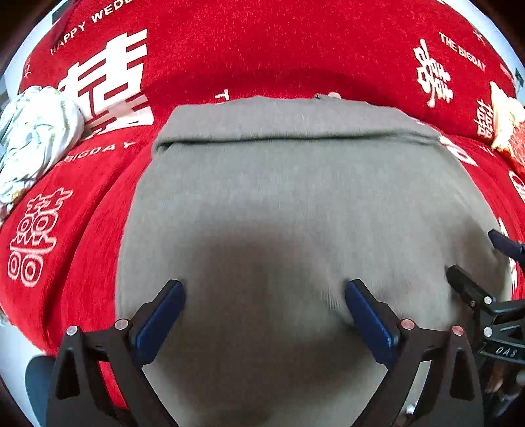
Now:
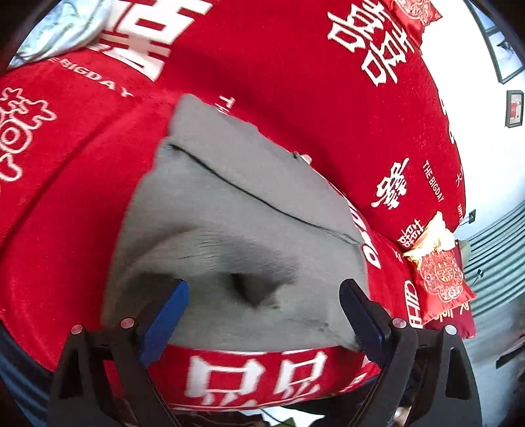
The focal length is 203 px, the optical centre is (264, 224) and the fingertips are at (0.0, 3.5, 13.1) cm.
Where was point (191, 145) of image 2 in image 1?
[180, 133]
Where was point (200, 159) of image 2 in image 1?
[192, 138]
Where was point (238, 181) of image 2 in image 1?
[242, 134]
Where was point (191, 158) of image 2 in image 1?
[184, 143]
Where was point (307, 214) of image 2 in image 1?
[350, 127]
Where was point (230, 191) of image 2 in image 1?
[237, 148]
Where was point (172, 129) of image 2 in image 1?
[160, 134]
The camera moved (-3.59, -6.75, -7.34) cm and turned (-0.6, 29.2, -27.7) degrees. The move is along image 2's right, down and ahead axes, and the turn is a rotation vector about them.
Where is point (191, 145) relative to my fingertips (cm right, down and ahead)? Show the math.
Same point in image 1: (180, 133)
Lens distortion: too large to triangulate
Depth: about 21.2 cm
Right of the camera: about -8.5 cm
Down from the camera: about -9.1 cm
From the fingertips = (right, down, depth) - fingertips = (-8.5, -9.1, 21.2) - (0.0, 3.5, 13.1) = (-8.5, -12.6, 8.1) cm
Between the fingers? no
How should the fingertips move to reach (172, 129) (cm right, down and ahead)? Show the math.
Same point in image 1: (160, 134)
Lens distortion: too large to triangulate
Depth: about 20.9 cm
Right of the camera: about -11.2 cm
Down from the camera: about -11.5 cm
From the fingertips = (right, down, depth) - fingertips = (-11.2, -11.5, 20.9) - (0.0, 3.5, 13.1) = (-11.2, -15.0, 7.8) cm
Between the fingers? no
